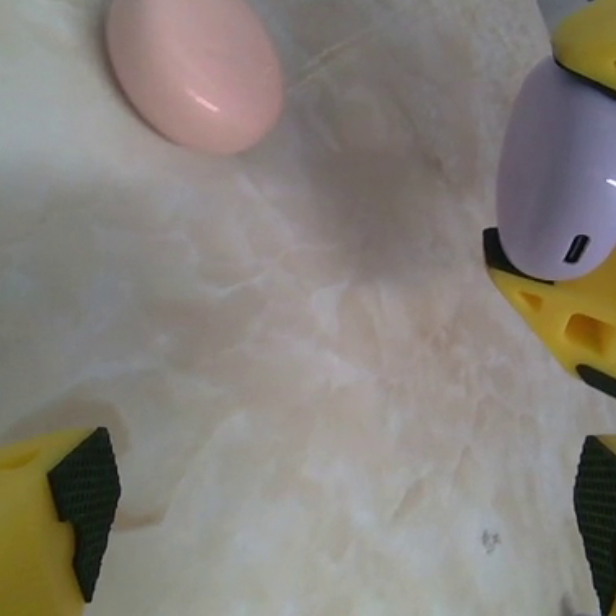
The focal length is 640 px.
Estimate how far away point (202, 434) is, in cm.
13.6
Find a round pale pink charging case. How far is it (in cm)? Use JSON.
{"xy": [194, 61], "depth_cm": 14.4}
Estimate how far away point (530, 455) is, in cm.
26.8
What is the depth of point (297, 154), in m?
0.202
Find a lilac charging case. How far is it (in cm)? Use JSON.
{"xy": [571, 152], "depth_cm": 11.6}
